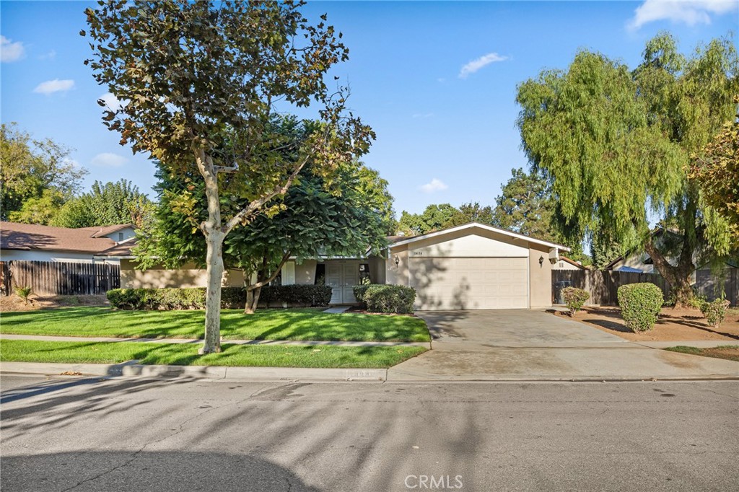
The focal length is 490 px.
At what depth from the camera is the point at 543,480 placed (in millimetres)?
4273

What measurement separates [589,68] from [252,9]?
13.0 meters

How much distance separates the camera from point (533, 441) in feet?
17.4

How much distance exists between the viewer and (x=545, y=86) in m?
18.6

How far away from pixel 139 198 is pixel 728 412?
5589 cm

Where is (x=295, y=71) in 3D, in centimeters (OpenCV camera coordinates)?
(-164, -388, 1080)

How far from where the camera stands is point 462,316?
18594 millimetres

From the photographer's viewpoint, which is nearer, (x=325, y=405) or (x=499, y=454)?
(x=499, y=454)

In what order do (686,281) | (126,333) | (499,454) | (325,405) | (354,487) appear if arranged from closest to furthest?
(354,487) → (499,454) → (325,405) → (126,333) → (686,281)

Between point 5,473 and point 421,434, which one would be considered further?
point 421,434

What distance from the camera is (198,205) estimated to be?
1638 centimetres

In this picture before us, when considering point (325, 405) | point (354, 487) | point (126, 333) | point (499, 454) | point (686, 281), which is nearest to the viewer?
point (354, 487)

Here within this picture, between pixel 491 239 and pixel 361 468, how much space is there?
1827cm

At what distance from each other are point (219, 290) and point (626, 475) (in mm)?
8259

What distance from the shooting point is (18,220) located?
4603 centimetres

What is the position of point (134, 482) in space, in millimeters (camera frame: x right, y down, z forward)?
(-2025, 2044, 4207)

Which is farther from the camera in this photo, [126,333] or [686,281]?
[686,281]

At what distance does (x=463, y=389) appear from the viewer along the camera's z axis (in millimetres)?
7973

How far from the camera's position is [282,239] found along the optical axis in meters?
16.0

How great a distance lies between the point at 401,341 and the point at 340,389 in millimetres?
4339

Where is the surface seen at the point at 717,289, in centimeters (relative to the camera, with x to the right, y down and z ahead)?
(1402, 176, 1964)

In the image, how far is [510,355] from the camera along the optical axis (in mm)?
10938

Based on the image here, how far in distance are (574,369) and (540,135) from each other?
35.7 feet
